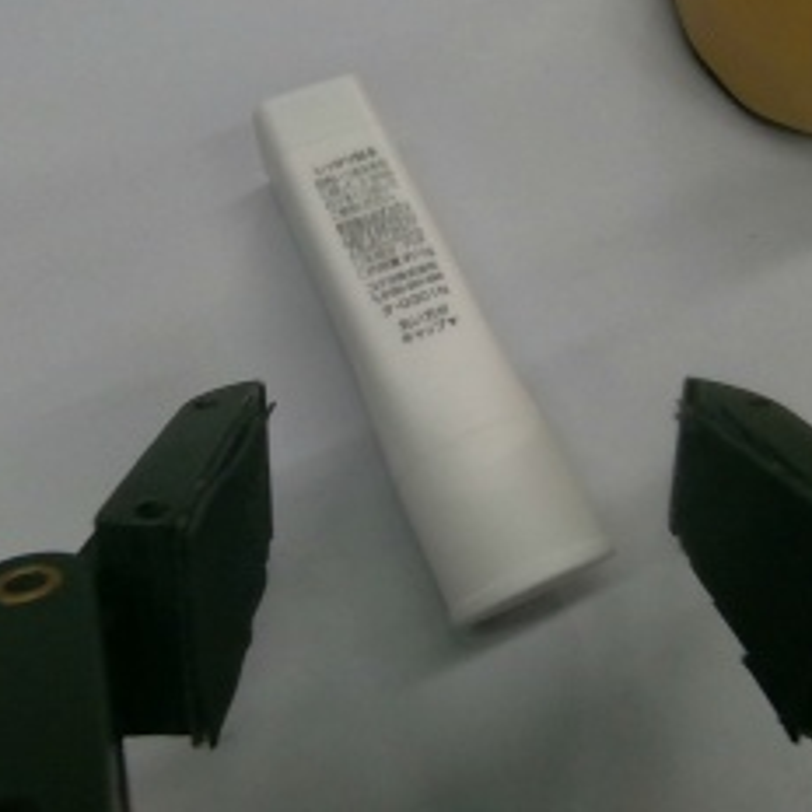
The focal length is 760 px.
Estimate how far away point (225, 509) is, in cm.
7.8
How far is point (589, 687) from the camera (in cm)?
11.0
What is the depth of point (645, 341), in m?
0.132
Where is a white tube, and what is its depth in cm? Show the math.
Pixel: (484, 484)
Edges: (354, 372), (479, 309)
Span in the image = sqrt((479 - 354)^2 + (372 - 309)^2) = 140 px
Real span ≈ 2.0 cm
Distance from the camera = focal length * real span / span in the image = 760 * 2.0 / 140 = 10.9 cm
